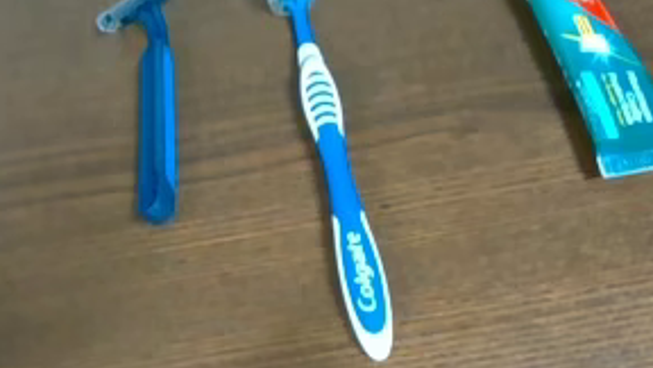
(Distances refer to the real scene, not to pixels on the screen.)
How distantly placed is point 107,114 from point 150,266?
7.6cm

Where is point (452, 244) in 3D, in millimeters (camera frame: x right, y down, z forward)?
(41, 19, 242)

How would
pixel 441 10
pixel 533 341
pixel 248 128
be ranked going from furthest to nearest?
1. pixel 441 10
2. pixel 248 128
3. pixel 533 341

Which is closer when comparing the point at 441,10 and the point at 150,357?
the point at 150,357

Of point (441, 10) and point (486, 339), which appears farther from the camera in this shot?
point (441, 10)

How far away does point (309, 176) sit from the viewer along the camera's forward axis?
0.263m

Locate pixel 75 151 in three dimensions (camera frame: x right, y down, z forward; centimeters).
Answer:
(-9.7, -1.3, 28.1)

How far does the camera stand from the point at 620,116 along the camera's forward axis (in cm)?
25.2

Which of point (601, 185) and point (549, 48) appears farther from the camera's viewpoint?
point (549, 48)

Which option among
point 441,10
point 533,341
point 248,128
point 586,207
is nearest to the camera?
point 533,341

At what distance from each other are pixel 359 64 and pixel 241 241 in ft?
0.297

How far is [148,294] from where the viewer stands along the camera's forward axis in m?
0.241

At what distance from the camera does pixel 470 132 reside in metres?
0.268

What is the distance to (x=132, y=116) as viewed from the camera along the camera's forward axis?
0.946 feet

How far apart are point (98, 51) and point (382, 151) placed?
0.135m

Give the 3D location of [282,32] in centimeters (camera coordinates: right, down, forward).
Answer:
(-1.9, -6.4, 31.0)

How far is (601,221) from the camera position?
242 millimetres

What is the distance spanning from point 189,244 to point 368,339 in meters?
0.072

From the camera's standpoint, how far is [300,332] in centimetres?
22.8

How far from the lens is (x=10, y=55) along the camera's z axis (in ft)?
1.041

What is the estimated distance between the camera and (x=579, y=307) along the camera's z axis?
0.737ft

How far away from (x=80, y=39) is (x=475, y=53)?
0.169 m

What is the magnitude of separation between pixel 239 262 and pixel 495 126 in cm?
10.4
